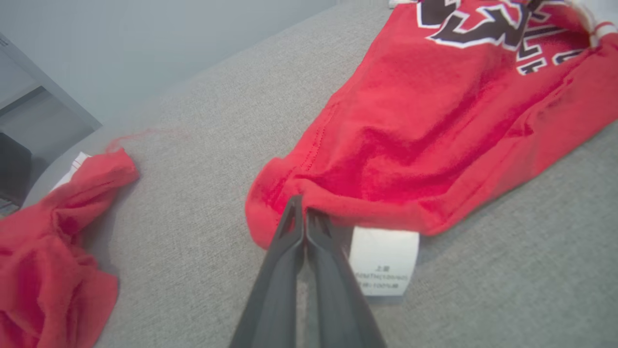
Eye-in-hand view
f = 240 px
Of point <85, 269> and point <352, 67>, is the latter farther from the camera?
yep
is the camera less than 6 centimetres away from point <178, 327>
nope
Distance from point <352, 67> to point <372, 106>? (Unit: cm) Roughly is fine. Write numbers in words.
ten centimetres
Quick one: depth of point <372, 106>? (Unit: cm) Roughly is fine. Write numbers in words.
thirteen centimetres
Say whether point <390, 282> sits closer to the lens than point <367, 101> does.
yep
How far is point <85, 269> from point <178, 327>? (Unit: cm) Roughly is fine. Write numbers in words.
seven centimetres
What distance separates point <181, 306> from the camera? (Unit: cm) Roughly is fine. Write numbers in words.
fourteen centimetres
